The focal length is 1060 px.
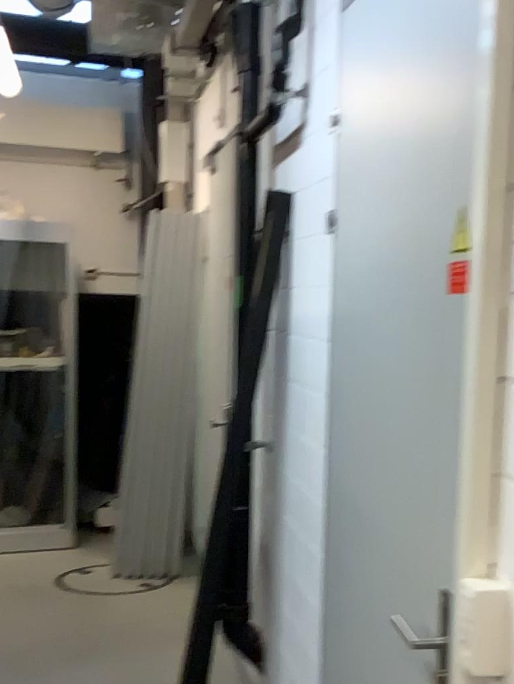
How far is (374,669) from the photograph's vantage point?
89.1 inches

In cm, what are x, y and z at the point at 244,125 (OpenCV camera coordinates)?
(-4, -80, 401)

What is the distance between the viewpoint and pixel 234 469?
11.2ft

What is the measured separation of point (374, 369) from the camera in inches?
91.0

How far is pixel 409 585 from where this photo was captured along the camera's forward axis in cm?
203

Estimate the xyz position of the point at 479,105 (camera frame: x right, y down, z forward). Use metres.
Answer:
(0.34, -0.36, 1.62)

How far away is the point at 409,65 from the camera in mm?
2103

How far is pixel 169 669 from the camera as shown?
446 cm

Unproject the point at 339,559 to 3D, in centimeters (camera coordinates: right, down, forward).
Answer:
(21, 54, 262)

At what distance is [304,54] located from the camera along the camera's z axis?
317 centimetres

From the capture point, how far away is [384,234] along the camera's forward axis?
2.25m

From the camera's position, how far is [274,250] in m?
3.50
